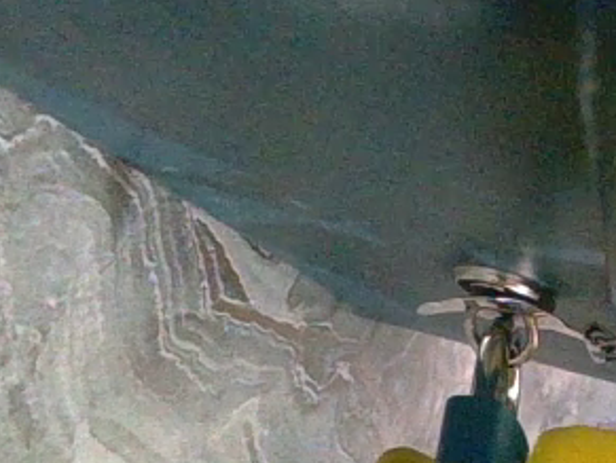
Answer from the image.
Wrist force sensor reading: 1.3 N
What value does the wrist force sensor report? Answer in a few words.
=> 1.3 N
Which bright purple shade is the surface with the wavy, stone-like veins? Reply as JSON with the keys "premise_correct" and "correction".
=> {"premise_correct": false, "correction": "The veined surface is not purple; it is pale grey with whitish and brown veins."}
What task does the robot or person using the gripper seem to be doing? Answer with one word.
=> Padlocking
Say which is more distant from the camera: the spot at (456, 199) or the spot at (195, 261).
=> The spot at (195, 261).
Would you say the spot at (130, 1) or the spot at (34, 170) is farther from the camera?
=> The spot at (34, 170).
Find the depth of the spot at (176, 360).
=> Approx. 12.3 cm.
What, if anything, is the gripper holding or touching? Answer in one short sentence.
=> The yellow fingers appear to be holding a teal padlock.
what is distance of the painted box at (388, 22) to the camera
=> Approx. 5.1 cm.
